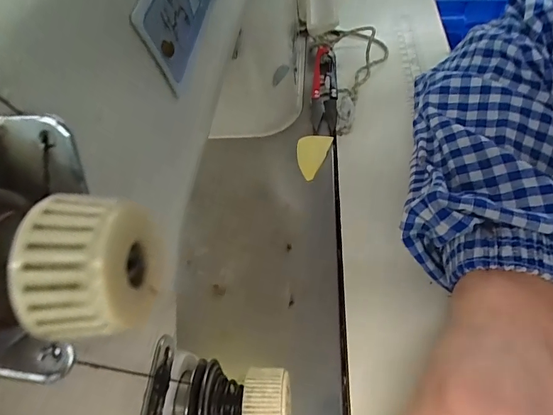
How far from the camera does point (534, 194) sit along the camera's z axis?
8.16 inches

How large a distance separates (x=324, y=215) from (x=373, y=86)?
5.86 inches

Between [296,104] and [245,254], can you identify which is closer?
[245,254]

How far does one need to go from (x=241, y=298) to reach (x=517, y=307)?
0.538 ft

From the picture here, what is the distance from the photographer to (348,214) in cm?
33.8

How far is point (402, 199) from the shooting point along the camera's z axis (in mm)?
321

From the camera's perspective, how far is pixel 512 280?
195 millimetres

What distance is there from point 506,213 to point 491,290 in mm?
40

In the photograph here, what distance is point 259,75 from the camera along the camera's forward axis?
305 mm

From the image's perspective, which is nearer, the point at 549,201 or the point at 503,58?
the point at 549,201

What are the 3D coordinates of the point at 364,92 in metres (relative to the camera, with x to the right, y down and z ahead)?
(0.081, -0.105, 0.364)

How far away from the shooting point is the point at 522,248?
0.20 m

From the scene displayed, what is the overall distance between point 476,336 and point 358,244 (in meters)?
0.16

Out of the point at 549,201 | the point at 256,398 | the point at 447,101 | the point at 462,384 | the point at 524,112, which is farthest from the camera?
the point at 447,101

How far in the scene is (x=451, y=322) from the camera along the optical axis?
0.20 metres

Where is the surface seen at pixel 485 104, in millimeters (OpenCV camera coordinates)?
(132, -66, 247)

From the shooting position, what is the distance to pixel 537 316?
184 mm

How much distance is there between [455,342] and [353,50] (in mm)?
331

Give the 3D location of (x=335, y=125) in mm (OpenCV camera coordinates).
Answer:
(51, -71, 345)

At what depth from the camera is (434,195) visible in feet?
0.69

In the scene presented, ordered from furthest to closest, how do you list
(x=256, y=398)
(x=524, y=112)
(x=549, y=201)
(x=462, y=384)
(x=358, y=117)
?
(x=358, y=117) > (x=524, y=112) > (x=549, y=201) > (x=462, y=384) > (x=256, y=398)

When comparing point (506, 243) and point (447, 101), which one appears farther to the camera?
point (447, 101)

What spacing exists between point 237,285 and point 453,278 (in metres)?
0.14
